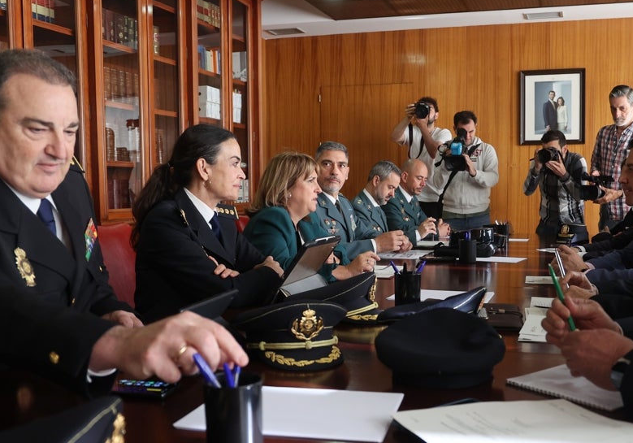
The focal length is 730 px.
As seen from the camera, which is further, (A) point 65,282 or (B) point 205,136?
(B) point 205,136

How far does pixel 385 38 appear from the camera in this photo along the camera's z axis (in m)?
8.07

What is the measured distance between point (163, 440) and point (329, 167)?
3.51 meters

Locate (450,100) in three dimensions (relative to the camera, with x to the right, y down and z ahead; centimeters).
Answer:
(146, -131, 795)

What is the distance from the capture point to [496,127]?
7.81 metres

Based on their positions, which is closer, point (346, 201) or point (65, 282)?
point (65, 282)

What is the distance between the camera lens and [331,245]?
2356 millimetres

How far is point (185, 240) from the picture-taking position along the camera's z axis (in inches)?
99.3

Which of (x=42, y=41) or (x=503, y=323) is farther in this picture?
(x=42, y=41)

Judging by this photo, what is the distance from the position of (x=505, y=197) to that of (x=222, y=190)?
221 inches

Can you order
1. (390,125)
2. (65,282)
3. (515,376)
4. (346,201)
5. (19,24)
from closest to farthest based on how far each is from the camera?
(515,376) < (65,282) < (19,24) < (346,201) < (390,125)

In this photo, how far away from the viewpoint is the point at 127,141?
4.64 meters

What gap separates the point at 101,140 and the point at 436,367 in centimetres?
353

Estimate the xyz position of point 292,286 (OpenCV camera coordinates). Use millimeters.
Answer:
(-69, 187, 2090)

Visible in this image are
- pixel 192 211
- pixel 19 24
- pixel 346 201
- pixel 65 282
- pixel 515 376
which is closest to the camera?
pixel 515 376

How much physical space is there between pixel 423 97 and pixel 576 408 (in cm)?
661

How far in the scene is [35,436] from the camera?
0.68 meters

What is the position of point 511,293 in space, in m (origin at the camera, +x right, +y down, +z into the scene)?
(0.64, 0.24, 2.37)

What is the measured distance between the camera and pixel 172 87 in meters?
5.08

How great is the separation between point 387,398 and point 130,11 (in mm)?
4005

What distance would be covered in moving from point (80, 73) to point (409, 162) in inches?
113

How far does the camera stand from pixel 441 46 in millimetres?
7887

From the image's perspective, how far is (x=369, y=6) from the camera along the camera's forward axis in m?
6.97
